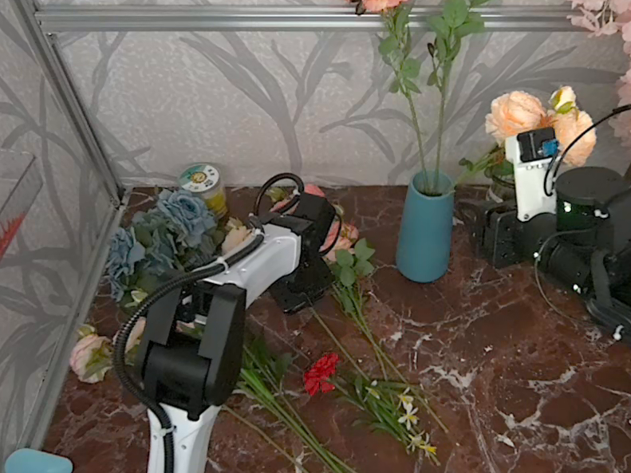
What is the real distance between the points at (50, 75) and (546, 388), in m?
0.99
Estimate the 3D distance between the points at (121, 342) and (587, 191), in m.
0.44
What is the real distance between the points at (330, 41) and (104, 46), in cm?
39.1
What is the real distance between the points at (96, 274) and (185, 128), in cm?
33.1
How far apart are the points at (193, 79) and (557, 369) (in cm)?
81.8
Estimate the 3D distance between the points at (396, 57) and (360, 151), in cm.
35.4
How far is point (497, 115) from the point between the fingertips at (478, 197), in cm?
11.8
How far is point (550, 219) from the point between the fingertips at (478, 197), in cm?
12.6
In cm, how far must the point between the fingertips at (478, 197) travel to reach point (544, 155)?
13.4
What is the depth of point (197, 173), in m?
1.15
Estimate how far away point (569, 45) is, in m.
1.03
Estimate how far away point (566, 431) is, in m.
0.90
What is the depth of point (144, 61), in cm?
104.2
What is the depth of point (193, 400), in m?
0.59
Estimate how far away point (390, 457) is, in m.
0.88
